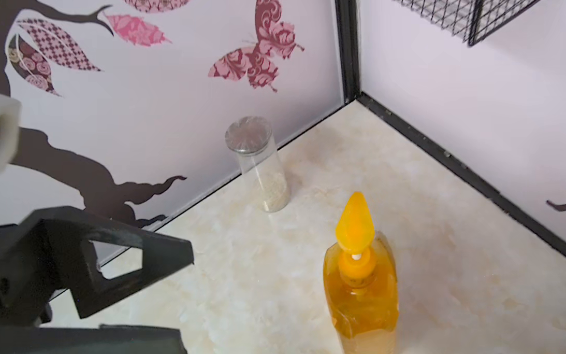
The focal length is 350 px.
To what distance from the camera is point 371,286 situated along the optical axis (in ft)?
0.999

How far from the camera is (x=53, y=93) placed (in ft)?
1.730

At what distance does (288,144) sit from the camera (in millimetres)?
726

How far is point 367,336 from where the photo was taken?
32.0cm

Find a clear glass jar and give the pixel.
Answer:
(256, 170)

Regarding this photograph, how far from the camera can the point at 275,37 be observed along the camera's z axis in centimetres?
63.9

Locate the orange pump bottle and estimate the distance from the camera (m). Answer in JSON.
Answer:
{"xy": [362, 297], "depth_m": 0.307}

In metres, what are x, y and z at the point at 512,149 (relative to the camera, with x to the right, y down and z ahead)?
(0.370, -0.043, 0.505)

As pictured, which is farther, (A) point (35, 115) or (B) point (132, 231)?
(A) point (35, 115)

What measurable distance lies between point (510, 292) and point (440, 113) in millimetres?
311

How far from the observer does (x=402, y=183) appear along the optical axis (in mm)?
596

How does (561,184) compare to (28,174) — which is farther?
(28,174)

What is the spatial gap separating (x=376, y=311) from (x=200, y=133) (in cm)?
46.9

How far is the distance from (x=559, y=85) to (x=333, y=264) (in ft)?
1.210

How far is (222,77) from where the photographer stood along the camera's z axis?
633 millimetres

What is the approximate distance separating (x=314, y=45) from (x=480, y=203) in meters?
0.414

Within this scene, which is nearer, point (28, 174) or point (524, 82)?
point (524, 82)

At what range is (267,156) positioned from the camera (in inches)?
21.22

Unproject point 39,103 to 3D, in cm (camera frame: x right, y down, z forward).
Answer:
(-30.5, -8.6, 52.6)
